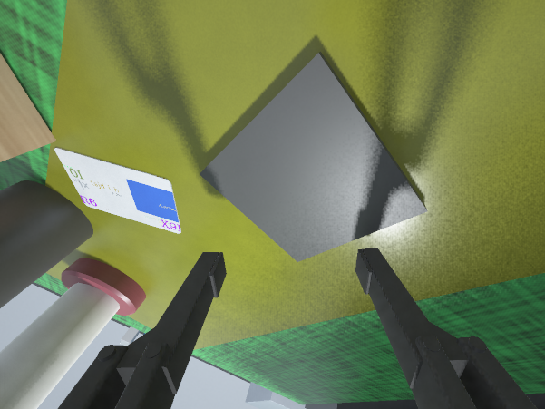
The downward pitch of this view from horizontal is 48 degrees.
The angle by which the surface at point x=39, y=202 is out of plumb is 0 degrees.
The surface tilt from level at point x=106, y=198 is 0 degrees.
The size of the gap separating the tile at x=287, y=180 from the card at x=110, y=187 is 3.2 centimetres.
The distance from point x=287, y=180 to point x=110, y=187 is 13.9 centimetres.
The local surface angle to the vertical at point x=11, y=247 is 0 degrees.
